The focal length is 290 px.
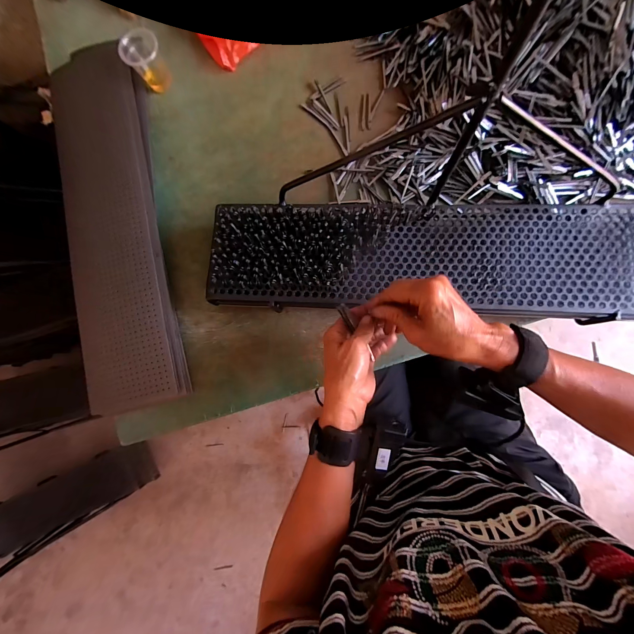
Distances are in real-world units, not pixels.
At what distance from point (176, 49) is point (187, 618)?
59.72 inches

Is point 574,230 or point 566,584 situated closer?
point 566,584

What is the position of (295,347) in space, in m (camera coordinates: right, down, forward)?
(-0.033, 0.047, 0.446)

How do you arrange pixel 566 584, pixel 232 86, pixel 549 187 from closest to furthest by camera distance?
pixel 566 584 < pixel 549 187 < pixel 232 86

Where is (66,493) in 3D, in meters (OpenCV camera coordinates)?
(-0.763, 0.538, 0.872)

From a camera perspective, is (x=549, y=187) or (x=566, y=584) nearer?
(x=566, y=584)

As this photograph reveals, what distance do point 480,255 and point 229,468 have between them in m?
0.970

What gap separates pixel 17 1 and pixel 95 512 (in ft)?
4.703

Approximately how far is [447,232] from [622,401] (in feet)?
0.817

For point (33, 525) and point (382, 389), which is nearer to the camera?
point (382, 389)

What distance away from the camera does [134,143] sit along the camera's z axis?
0.482 m

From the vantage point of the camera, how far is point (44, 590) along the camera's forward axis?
95.1cm

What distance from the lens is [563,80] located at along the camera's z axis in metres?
0.380

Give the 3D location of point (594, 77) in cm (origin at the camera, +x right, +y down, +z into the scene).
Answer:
(36.1, -31.1, 37.3)

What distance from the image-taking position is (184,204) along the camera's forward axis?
494 millimetres

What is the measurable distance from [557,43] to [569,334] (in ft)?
2.741

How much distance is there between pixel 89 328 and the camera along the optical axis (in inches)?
17.62

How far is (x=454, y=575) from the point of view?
0.205m

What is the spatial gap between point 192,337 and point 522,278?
0.479 meters

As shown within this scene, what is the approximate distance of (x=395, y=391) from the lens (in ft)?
1.525

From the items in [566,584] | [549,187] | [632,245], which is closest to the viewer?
[566,584]

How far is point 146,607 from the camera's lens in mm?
938

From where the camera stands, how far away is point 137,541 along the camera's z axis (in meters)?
0.976
